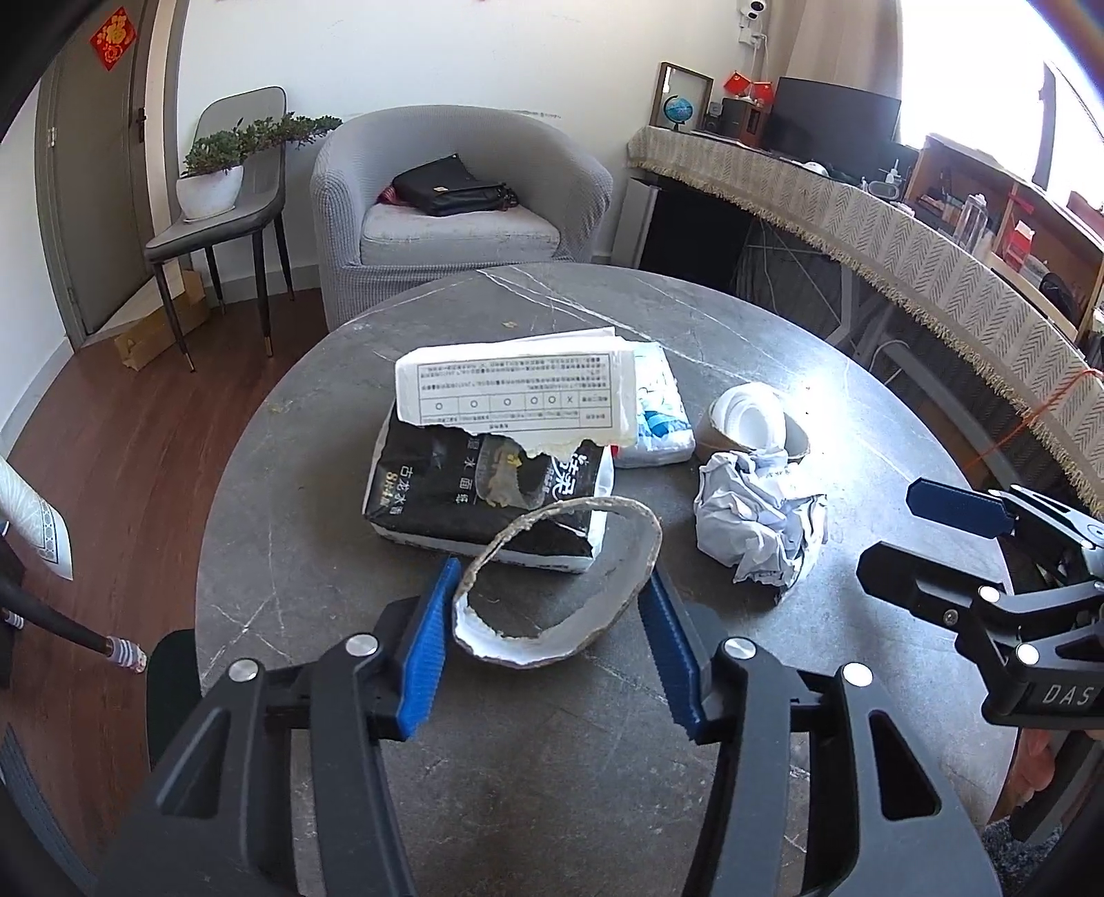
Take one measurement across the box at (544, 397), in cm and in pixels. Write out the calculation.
Real span: about 7.4 cm
Opposite edges: (397, 413), (635, 388)
Span in pixels = sqrt((635 - 397)^2 + (413 - 388)^2) = 239 px
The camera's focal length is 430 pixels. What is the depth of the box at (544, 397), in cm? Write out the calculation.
Distance from the camera = focal length * real span / span in pixels = 430 * 7.4 / 239 = 13.3 cm
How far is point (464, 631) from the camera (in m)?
0.102
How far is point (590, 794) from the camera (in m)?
0.087
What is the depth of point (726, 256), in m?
1.433
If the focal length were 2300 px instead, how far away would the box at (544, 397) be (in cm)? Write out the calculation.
Distance from the camera = focal length * real span / span in pixels = 2300 * 7.4 / 239 = 71.2 cm
